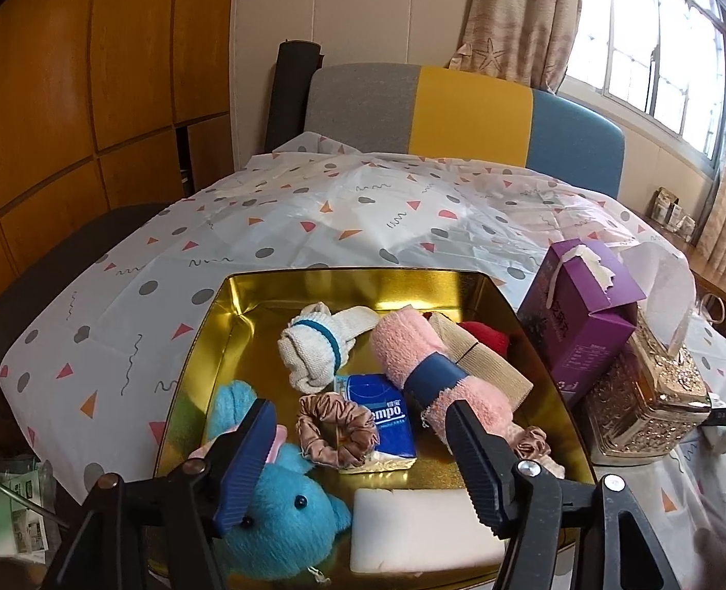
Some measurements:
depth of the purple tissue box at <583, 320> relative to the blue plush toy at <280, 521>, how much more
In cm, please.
By about 6.5 cm.
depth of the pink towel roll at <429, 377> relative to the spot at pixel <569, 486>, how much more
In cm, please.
By about 15.0 cm.
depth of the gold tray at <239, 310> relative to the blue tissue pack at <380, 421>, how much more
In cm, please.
By about 11.9 cm.
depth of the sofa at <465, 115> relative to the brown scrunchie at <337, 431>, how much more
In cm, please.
By about 66.8 cm.
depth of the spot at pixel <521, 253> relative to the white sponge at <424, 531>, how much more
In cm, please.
By about 34.1 cm.
